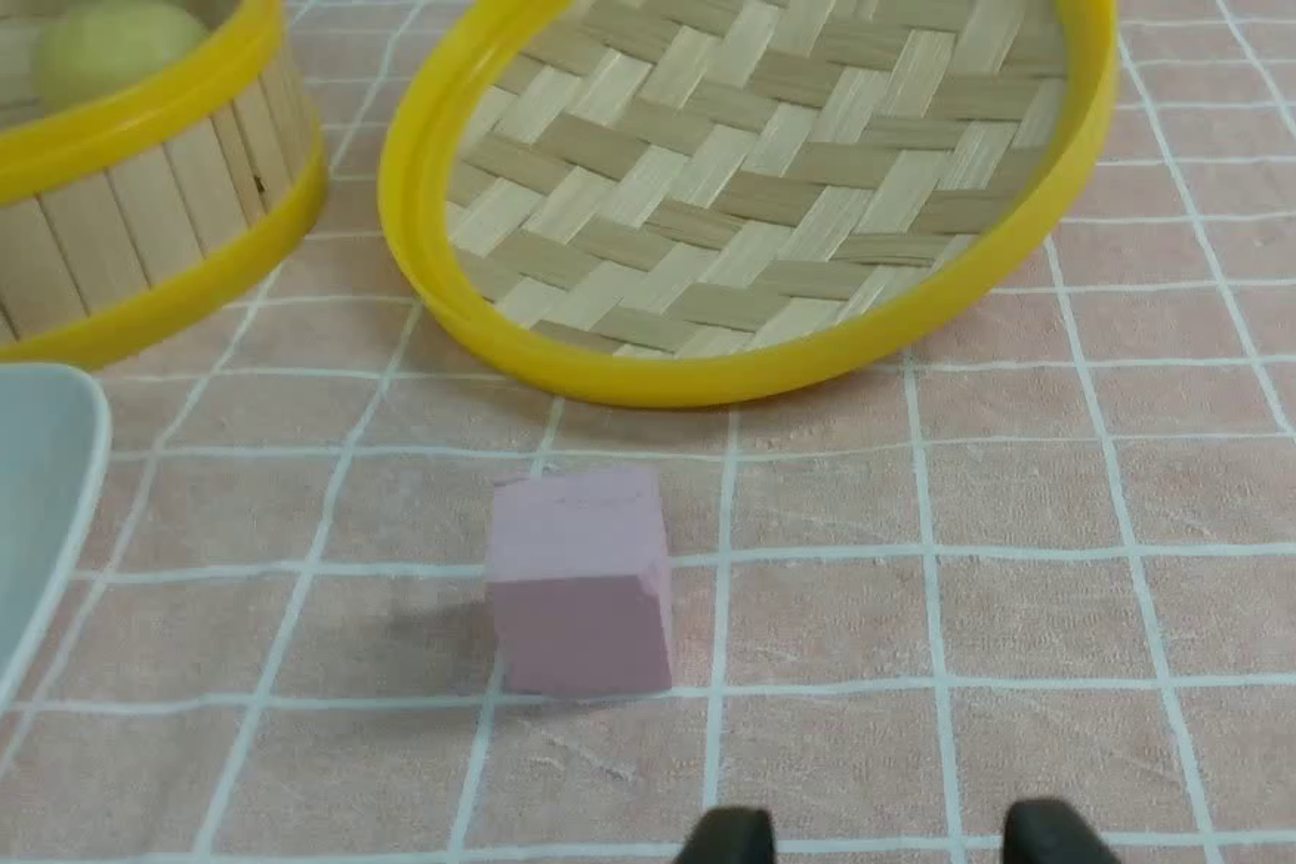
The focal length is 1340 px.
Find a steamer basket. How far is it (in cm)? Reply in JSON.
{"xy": [82, 224], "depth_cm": 36.3}
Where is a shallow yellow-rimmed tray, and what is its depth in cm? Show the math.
Location: (719, 187)
Edges: (380, 203), (1068, 203)
Size in the image = 1068 - 380 = 688 px
Real size ≈ 20.8 cm
Depth = focal length · real size / size in the image = 1340 · 20.8 / 688 = 40.5 cm
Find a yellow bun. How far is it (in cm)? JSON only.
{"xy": [114, 46], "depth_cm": 40.3}
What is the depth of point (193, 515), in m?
0.33
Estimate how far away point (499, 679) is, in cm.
29.1
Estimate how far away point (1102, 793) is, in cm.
26.5
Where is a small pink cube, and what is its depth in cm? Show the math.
Location: (574, 549)
Edges: (569, 474), (590, 695)
Size in the image = √((590 - 569)² + (695 - 474)²) = 222 px
Real size ≈ 4.7 cm
Depth = focal length · real size / size in the image = 1340 · 4.7 / 222 = 28.4 cm
